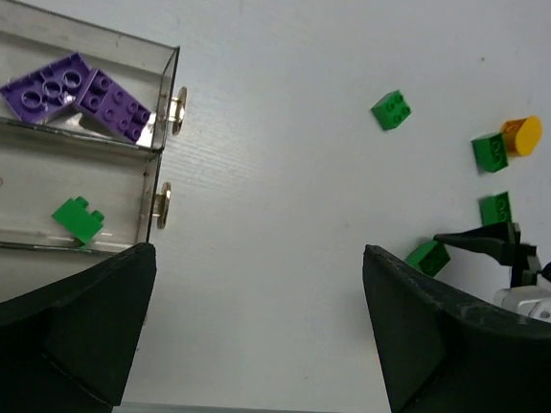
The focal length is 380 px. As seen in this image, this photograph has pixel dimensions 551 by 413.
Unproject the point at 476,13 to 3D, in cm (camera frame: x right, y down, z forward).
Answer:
(26.9, -25.8, 50.4)

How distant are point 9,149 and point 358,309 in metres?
0.374

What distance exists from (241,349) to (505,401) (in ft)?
1.112

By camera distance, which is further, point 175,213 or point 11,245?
point 175,213

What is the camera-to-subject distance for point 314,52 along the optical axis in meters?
0.400

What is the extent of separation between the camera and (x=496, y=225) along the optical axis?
16.03 inches

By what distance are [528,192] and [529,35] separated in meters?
0.228

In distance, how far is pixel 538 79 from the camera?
22.14 inches

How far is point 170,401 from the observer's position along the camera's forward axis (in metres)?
0.345

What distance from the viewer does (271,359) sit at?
38.8 centimetres

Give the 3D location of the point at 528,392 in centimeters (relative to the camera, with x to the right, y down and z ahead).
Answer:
(3.8, 2.8, 5.6)

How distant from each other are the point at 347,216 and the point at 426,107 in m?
0.178

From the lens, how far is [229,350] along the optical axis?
36.8 centimetres

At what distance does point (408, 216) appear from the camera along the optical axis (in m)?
0.461

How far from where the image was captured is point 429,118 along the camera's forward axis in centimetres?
47.2

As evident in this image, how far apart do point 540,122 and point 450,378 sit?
634 millimetres

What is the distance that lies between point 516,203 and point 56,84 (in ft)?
1.938

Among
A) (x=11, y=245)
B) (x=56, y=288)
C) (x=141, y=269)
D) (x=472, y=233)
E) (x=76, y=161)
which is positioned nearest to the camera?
(x=56, y=288)

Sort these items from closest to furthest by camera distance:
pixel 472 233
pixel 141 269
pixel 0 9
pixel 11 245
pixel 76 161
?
pixel 141 269 → pixel 0 9 → pixel 11 245 → pixel 76 161 → pixel 472 233

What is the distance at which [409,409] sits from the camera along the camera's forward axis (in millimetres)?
99

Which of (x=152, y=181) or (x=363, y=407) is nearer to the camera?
(x=152, y=181)

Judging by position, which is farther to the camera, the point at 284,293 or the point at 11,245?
the point at 284,293

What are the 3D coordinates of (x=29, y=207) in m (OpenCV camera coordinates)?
(-0.196, 0.001, 0.294)
